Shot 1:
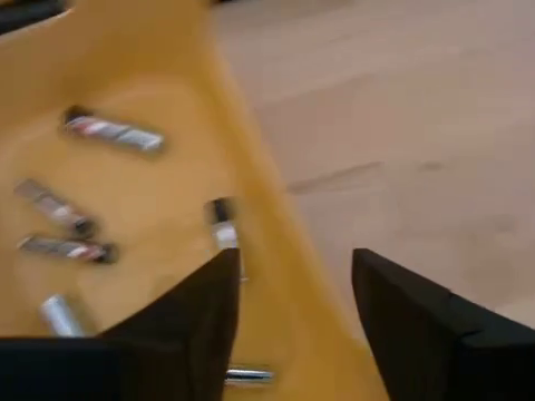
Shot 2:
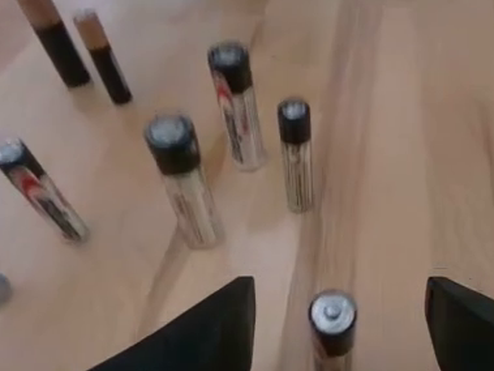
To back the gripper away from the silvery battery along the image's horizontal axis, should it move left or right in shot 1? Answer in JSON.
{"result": "right"}

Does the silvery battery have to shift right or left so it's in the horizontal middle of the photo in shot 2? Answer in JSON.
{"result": "left"}

